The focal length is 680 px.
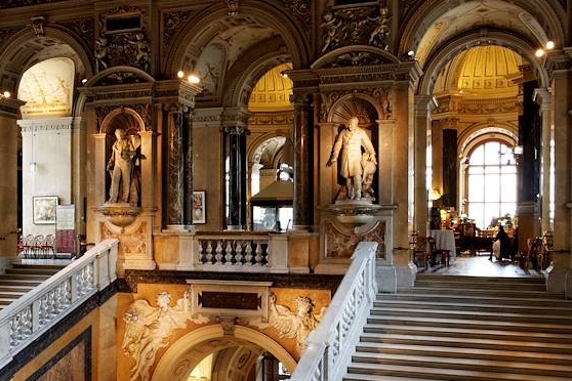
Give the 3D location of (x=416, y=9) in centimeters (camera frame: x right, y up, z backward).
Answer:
(224, 312, -1215)

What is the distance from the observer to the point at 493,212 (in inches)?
1046

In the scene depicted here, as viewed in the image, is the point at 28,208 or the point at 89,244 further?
the point at 28,208

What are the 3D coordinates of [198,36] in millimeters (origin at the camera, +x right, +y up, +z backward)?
(-1706, 2982, -13313)

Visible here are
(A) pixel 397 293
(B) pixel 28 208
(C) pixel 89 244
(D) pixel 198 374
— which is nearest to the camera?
(A) pixel 397 293

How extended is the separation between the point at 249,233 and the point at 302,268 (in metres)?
1.18

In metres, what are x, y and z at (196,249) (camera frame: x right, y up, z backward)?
(-1.66, -1.09, -12.51)

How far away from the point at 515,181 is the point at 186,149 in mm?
16022

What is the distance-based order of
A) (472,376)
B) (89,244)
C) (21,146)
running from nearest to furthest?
(472,376), (89,244), (21,146)

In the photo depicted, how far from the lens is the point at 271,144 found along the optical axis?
25997 millimetres

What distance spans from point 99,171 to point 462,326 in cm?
762

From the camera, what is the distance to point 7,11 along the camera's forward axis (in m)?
14.4

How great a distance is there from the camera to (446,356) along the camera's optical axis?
9101mm

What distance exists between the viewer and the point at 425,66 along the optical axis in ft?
52.1

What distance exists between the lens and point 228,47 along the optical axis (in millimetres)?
16288

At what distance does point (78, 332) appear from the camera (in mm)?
11705

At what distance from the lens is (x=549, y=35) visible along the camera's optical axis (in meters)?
11.8

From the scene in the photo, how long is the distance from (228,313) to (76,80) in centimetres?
1015

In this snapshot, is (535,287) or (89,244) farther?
(89,244)

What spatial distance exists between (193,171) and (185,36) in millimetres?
4467

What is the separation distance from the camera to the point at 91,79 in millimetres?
13519

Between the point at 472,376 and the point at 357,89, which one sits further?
the point at 357,89

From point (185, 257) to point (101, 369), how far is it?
258 cm
